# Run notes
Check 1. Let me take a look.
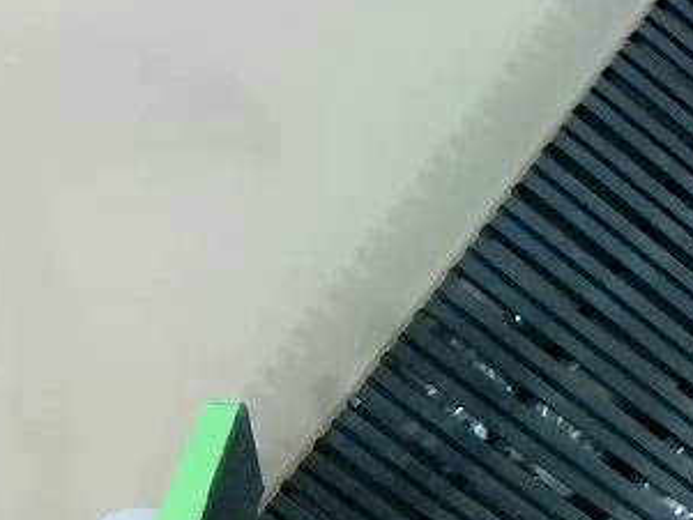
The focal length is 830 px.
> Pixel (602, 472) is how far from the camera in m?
Approximately 0.237m.
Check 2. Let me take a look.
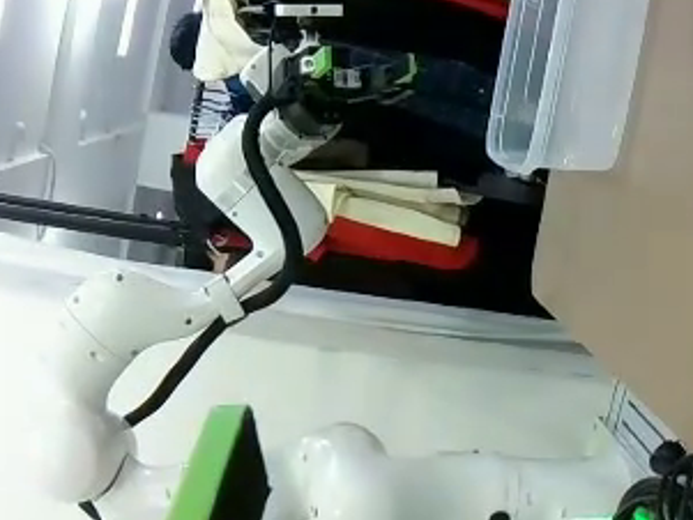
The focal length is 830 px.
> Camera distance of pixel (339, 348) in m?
Around 2.074m.
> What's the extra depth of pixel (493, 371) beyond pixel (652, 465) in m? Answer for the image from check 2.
Estimated 1.233m.
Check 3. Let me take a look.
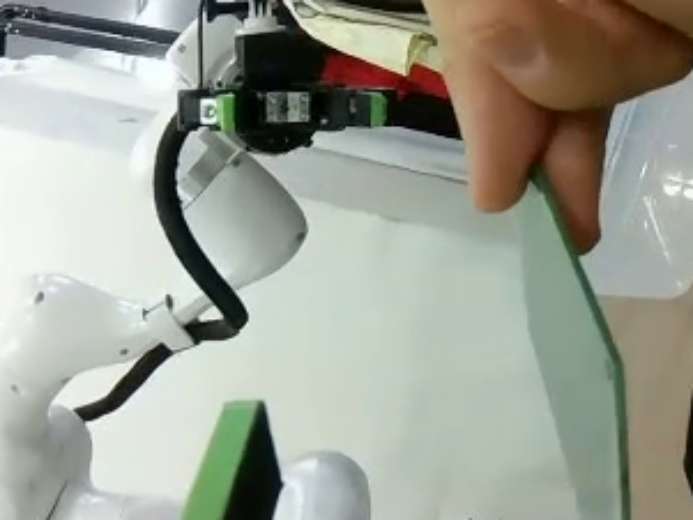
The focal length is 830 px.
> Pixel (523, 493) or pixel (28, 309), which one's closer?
That would be pixel (28, 309).
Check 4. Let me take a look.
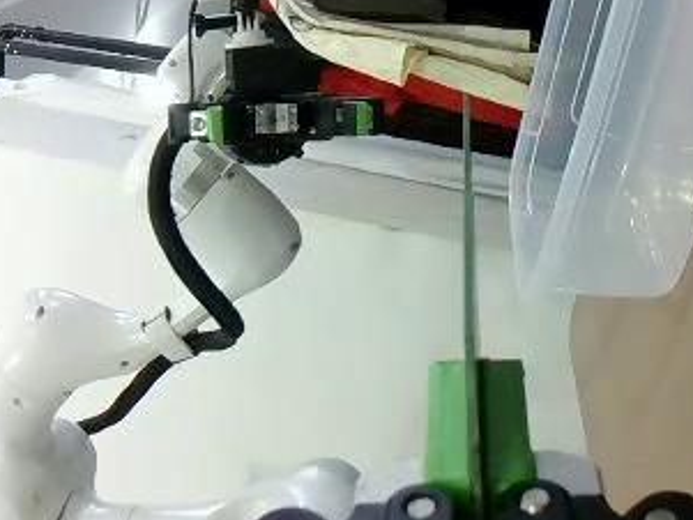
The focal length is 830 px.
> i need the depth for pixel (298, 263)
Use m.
Approximately 1.906m.
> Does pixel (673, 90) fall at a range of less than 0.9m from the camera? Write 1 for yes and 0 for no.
1
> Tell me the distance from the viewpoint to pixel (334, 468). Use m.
Depth: 0.887m.
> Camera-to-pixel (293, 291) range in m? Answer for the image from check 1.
I'd say 0.262m.
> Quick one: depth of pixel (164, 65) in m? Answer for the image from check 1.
Depth: 0.266m.
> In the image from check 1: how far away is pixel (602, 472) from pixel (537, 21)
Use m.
Just about 0.150m.
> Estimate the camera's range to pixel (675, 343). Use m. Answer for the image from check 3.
Close to 0.532m.
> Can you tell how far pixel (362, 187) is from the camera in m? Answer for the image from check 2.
Around 2.071m.
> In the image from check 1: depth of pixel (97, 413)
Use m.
I'd estimate 0.260m.
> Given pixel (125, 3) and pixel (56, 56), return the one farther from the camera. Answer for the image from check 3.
My answer is pixel (125, 3).
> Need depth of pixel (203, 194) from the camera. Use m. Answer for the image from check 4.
It's 0.724m away.
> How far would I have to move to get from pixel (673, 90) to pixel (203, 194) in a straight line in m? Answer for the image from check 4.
Estimated: 0.424m.
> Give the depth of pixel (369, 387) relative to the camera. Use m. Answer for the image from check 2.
Roughly 2.077m.
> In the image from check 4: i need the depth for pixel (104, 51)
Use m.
The camera is 2.095m from pixel (104, 51).
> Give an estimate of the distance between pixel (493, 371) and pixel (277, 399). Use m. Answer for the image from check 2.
I'd say 0.551m.
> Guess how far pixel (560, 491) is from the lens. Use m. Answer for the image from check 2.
It's 0.944m away.
